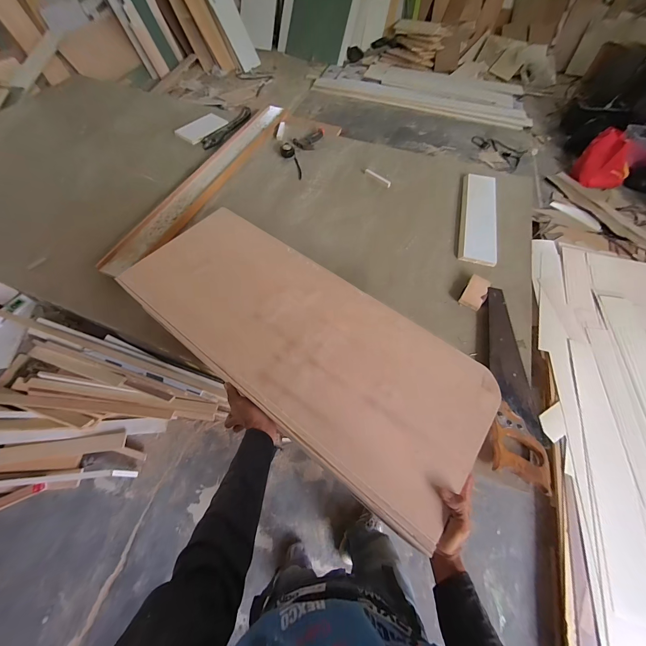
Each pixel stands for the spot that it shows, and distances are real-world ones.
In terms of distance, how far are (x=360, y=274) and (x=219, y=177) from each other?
0.69m

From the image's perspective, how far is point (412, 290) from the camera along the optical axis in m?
0.87

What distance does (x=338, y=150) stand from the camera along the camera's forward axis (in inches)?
48.29

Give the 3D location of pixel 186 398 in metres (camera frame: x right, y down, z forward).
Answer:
(-0.676, 0.373, 1.380)

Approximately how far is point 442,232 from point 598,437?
1.28m

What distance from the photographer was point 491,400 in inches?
21.35

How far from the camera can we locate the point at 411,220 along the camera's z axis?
1.02m

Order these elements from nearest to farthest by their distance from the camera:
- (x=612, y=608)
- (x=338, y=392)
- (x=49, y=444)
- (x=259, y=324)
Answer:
(x=338, y=392) → (x=259, y=324) → (x=612, y=608) → (x=49, y=444)

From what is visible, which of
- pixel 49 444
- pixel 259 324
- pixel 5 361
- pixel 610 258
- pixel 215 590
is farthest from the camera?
pixel 610 258

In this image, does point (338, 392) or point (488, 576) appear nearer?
point (338, 392)

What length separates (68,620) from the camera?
3.425 ft

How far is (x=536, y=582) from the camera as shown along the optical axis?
108.9cm

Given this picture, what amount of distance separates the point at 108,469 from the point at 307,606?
131.7cm

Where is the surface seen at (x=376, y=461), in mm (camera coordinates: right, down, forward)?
(95, 248, 497)

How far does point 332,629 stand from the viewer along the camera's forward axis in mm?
369

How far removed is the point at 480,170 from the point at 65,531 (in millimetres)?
2301

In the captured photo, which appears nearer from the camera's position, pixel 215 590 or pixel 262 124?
pixel 215 590

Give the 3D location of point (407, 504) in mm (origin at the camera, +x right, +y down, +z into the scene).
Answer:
(140, 301, 460)

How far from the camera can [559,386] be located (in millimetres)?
1459

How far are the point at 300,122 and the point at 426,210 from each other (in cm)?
76.9

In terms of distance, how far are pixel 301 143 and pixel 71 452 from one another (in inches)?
68.42

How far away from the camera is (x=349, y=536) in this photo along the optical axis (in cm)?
108.5
